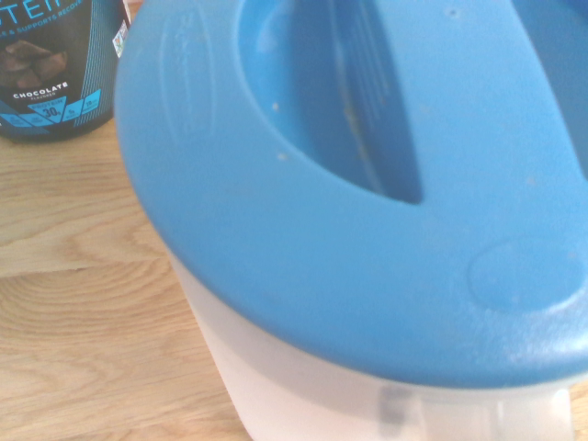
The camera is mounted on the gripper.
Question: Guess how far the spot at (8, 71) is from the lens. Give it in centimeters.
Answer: approximately 33.9 cm

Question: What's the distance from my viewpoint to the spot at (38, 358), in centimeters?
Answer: approximately 32.9 cm

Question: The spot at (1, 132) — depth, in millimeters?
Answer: approximately 394 mm

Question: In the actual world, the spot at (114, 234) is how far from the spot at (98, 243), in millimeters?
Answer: approximately 11 mm

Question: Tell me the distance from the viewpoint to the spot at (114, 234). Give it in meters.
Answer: approximately 0.372 m

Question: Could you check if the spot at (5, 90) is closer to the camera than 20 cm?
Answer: no

